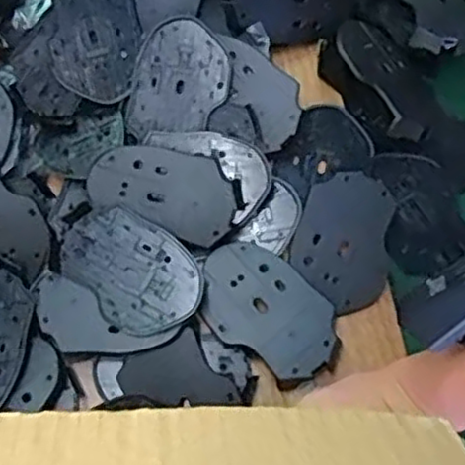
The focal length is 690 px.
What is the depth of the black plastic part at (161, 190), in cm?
52.5
